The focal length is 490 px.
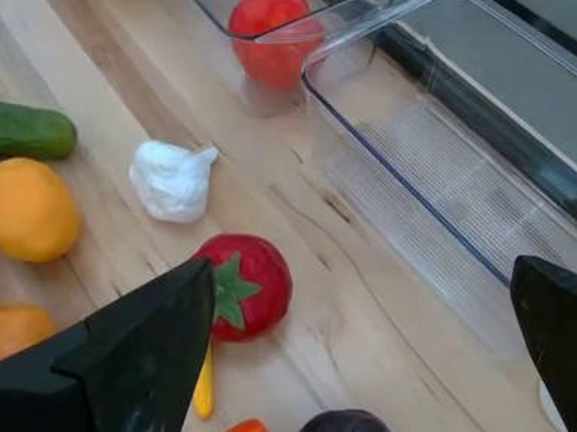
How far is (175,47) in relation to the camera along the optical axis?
457 mm

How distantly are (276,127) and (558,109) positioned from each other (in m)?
0.221

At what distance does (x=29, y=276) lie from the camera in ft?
1.144

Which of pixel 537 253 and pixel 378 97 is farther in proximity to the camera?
pixel 378 97

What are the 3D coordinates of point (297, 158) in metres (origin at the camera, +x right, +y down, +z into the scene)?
(0.008, -0.047, 0.397)

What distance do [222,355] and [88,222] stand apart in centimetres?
14.3

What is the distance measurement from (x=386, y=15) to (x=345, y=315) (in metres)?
0.213

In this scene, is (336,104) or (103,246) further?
(336,104)

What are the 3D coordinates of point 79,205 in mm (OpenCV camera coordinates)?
(-156, -8, 376)

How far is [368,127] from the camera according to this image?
413 mm

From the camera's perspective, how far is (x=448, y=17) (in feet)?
1.202

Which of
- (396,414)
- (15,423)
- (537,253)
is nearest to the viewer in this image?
(15,423)

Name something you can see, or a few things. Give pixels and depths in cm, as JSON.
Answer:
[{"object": "garlic", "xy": [174, 179], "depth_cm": 33.3}, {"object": "red fruit", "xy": [271, 41], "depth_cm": 32.6}, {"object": "tomato", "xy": [241, 285], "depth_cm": 27.9}]

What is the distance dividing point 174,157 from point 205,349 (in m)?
0.252

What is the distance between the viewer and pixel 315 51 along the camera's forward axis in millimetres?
314

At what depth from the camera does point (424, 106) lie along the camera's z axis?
42.3cm

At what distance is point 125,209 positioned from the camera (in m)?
0.374

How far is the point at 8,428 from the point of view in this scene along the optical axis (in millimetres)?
49
